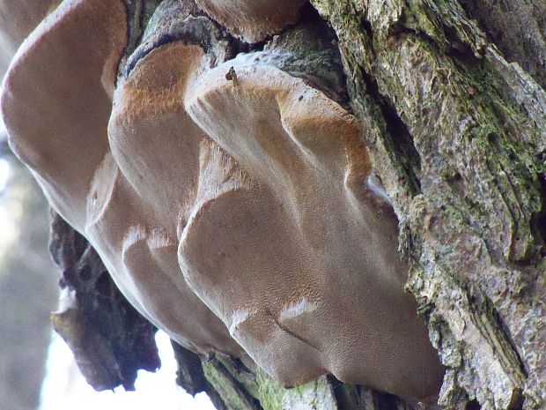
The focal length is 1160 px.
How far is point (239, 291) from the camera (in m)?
0.444
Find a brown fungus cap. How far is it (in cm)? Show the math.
Location: (300, 238)
Edges: (221, 66), (379, 389)
Size in pixels = sqrt((379 - 221)**2 + (389 - 66)**2) = 360 px
Physical size ~ 13.0 cm
Depth = focal length * physical size / size in pixels = 1160 * 13.0 / 360 = 41.9 cm
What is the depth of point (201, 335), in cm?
51.4
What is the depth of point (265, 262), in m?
0.432
